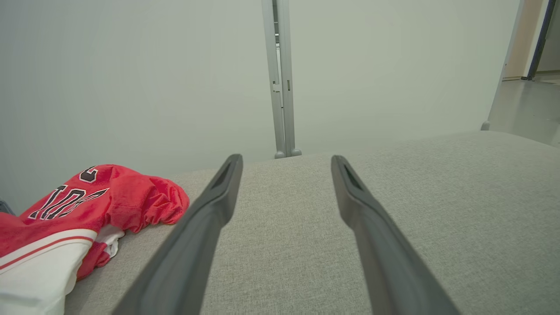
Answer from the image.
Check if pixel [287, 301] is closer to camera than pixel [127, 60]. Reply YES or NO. YES.
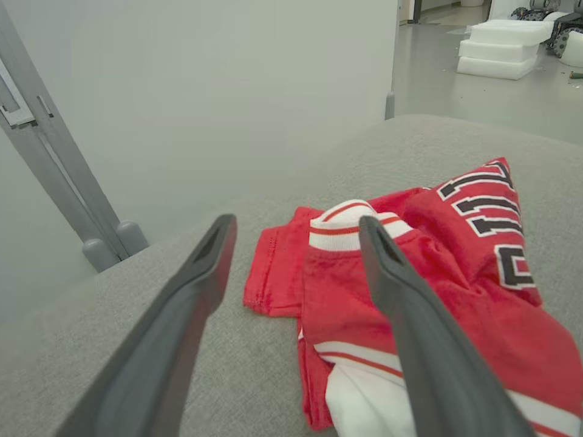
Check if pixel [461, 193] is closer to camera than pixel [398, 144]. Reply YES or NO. YES.
